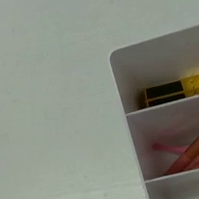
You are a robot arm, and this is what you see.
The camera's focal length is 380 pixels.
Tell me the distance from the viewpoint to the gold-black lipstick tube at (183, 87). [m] 0.349
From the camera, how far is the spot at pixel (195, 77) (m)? 0.352
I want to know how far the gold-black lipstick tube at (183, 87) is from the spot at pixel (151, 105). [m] 0.034
